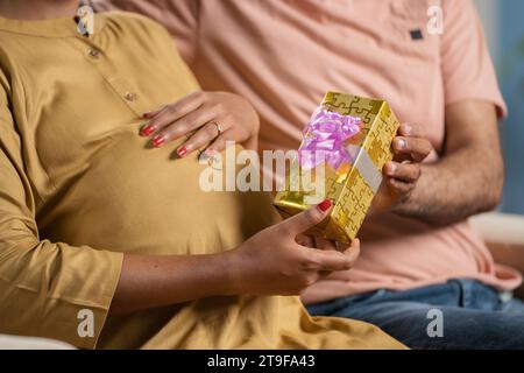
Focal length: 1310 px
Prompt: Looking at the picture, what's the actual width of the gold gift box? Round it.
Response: Around 0.1 metres.

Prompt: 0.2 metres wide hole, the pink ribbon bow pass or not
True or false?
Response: True.

